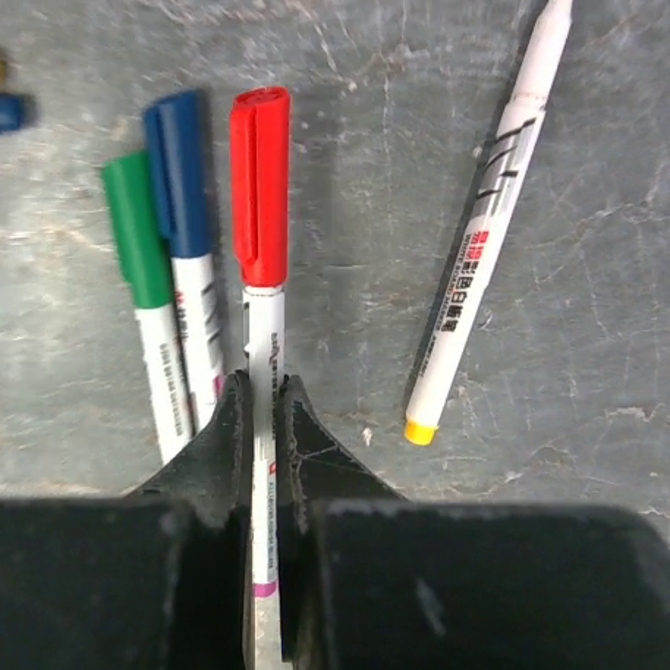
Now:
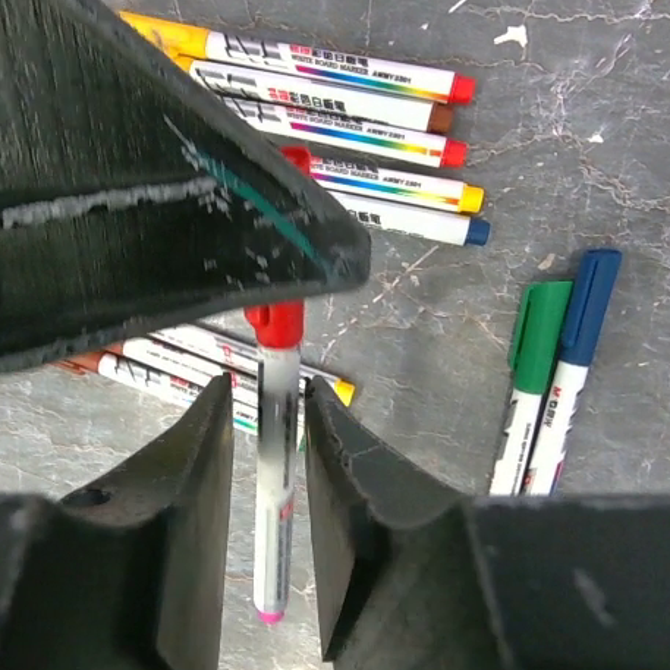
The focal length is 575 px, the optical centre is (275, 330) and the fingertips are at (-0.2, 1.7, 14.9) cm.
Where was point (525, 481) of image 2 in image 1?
[191, 409]
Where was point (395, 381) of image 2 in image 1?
[4, 335]
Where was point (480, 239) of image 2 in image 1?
[8, 122]
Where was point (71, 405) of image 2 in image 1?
out of view
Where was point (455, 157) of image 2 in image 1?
out of view
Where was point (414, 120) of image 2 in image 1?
out of view
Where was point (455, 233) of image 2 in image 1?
out of view
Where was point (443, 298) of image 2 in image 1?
[12, 213]
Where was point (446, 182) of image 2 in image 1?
out of view
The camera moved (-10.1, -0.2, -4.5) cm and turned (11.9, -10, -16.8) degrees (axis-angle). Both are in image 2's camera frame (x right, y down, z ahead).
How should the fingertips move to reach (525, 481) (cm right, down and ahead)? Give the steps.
Match in image 1: (191, 409)
Lens distortion: small
Without the rotation = (191, 409) rotated by (-11.9, 10, 16.8) degrees = (252, 518)
Disparity in x = 252 − 525 = -273 px
Pixels from centre = 252 − 275 = -23 px
Depth = (focal length × move right − pixels from centre × move ahead) ÷ disparity = (575 × (-10.1) − (-23) × (-4.5)) ÷ (-273) = (-5807.5 − 103.5) ÷ (-273) = -5911 ÷ (-273) = 21.7 cm
Right of the camera = (x − centre x) × depth ÷ focal length = (525 − 275) × 21.7 ÷ 575 = 9.4 cm
Down from the camera = (y − centre y) × depth ÷ focal length = (481 − 330) × 21.7 ÷ 575 = 5.7 cm
From the fingertips = (right, down, depth) − fingertips = (9.4, 5.7, 21.7) − (-0.2, 1.7, 14.9) = (9.6, 4.0, 6.8) cm
Between the fingers? no
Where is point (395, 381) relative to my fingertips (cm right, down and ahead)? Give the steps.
Match in image 1: (4, 335)
Lens distortion: small
Without the rotation = (4, 335) rotated by (-11.9, 10, 16.8) degrees = (108, 390)
Disparity in x = 108 − 395 = -287 px
Pixels from centre = 108 − 275 = -167 px
Depth = (focal length × move right − pixels from centre × move ahead) ÷ disparity = (575 × (-10.1) − (-167) × (-4.5)) ÷ (-287) = (-5807.5 − 751.5) ÷ (-287) = -6559 ÷ (-287) = 22.9 cm
Right of the camera = (x − centre x) × depth ÷ focal length = (395 − 275) × 22.9 ÷ 575 = 4.8 cm
Down from the camera = (y − centre y) × depth ÷ focal length = (381 − 330) × 22.9 ÷ 575 = 2.0 cm
From the fingertips = (right, down, depth) − fingertips = (4.8, 2.0, 22.9) − (-0.2, 1.7, 14.9) = (5.0, 0.3, 8.0) cm
Between the fingers? no
